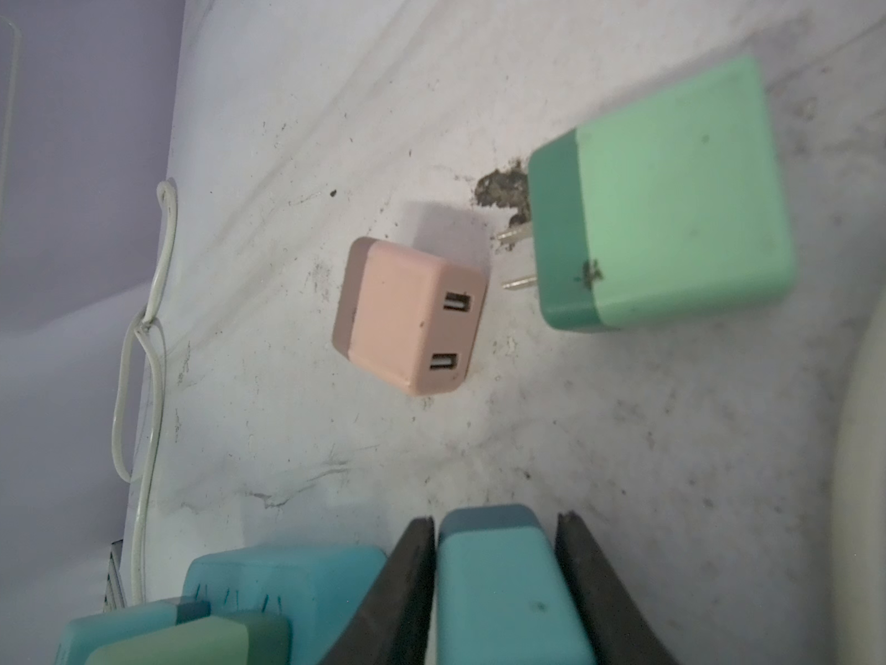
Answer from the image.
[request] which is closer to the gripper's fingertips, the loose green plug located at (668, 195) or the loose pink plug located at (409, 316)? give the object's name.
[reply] The loose pink plug
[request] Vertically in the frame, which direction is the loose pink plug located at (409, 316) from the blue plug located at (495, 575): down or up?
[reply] Up
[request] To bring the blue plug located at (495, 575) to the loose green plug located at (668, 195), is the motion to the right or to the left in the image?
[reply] Right
